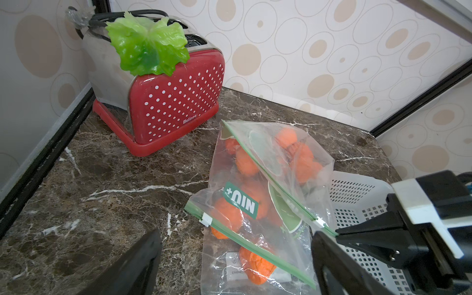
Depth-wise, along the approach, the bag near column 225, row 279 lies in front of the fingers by 0.11m.
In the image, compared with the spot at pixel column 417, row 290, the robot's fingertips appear higher.
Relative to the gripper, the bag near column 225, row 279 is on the left.
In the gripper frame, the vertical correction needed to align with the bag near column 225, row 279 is 0.25m down.
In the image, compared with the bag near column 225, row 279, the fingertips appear higher.
